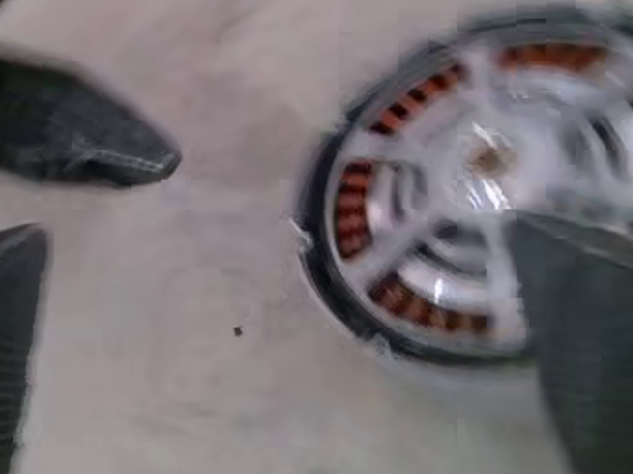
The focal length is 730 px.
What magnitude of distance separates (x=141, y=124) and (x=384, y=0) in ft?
0.331

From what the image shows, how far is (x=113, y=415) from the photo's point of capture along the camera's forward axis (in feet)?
0.670

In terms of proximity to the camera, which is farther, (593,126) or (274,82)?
(274,82)

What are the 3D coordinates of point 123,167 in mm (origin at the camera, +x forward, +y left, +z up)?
(182, 49, 18)

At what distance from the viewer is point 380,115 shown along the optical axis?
178 millimetres

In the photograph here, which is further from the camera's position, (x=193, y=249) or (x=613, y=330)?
(x=193, y=249)

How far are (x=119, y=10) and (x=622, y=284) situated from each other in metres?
0.281

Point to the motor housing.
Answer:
(519, 208)

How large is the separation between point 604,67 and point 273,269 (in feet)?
0.314

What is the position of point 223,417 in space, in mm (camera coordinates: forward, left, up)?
(190, 24, -46)

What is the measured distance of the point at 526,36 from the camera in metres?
0.168

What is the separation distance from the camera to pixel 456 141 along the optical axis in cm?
16.9

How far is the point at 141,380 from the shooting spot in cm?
20.6

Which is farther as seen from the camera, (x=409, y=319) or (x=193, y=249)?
(x=193, y=249)

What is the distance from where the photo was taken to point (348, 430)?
173mm

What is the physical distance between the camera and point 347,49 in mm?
237

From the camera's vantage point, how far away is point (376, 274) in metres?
0.166

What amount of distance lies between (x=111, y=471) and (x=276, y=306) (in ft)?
0.205
